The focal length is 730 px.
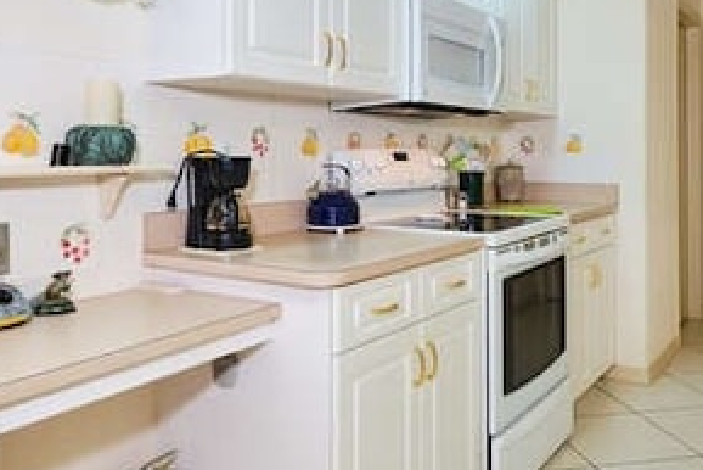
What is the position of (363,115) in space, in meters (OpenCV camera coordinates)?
(0.05, -0.48, 2.89)

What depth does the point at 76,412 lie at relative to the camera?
196cm

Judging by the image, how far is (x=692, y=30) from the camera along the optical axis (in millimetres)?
4835

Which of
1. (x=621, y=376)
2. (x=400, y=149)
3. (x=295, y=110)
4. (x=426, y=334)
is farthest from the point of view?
(x=621, y=376)

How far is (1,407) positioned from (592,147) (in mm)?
3205

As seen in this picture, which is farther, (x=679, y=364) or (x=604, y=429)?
(x=679, y=364)

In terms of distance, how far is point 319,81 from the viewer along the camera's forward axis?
210cm

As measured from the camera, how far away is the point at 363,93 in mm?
2371

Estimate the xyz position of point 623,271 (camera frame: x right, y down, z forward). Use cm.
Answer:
(140, 17, 377)

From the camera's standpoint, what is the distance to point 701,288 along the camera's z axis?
16.8ft

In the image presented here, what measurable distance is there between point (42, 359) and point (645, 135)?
10.3 ft

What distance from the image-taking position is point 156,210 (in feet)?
6.77

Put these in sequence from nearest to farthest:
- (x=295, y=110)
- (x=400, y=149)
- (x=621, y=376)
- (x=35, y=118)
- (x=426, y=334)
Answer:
1. (x=35, y=118)
2. (x=426, y=334)
3. (x=295, y=110)
4. (x=400, y=149)
5. (x=621, y=376)

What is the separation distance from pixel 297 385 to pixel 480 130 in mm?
2318

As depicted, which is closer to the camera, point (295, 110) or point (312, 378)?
point (312, 378)

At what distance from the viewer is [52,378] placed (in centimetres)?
132

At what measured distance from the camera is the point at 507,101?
330 centimetres

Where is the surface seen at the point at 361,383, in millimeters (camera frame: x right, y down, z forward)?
(26, 354, 1864)

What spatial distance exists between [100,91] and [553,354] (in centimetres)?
193

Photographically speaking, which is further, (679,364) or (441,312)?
(679,364)

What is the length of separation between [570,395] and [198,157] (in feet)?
6.22

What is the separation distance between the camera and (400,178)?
3003 millimetres
